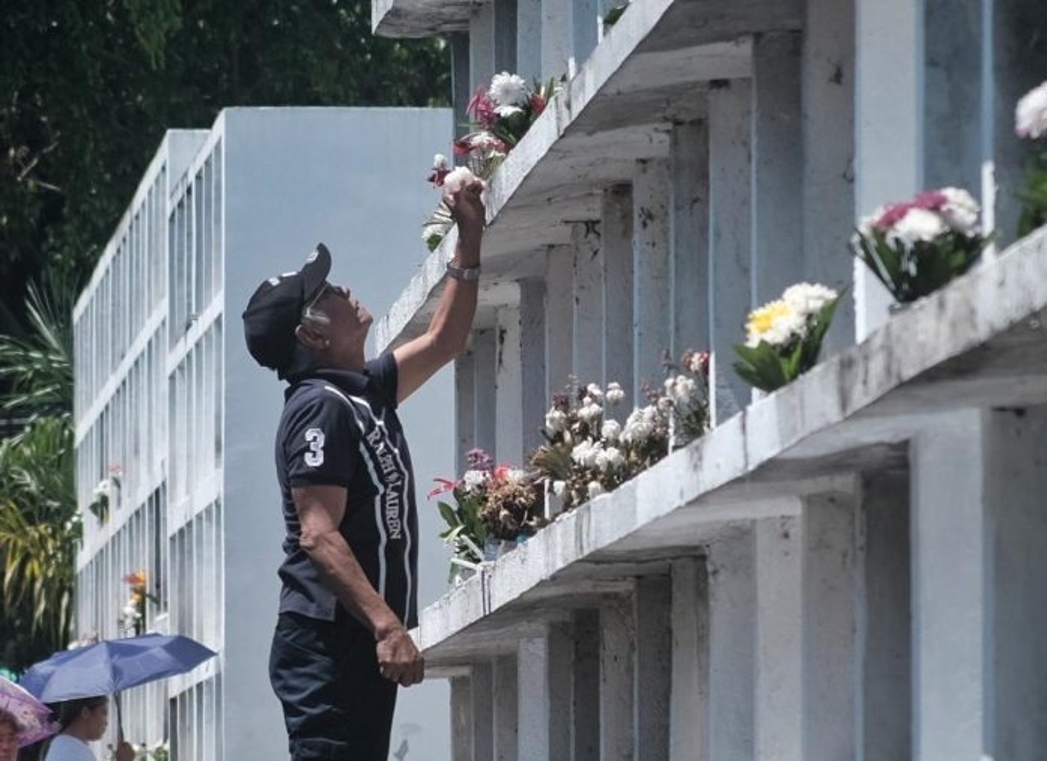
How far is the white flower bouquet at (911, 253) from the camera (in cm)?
1305.7
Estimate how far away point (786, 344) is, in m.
14.835
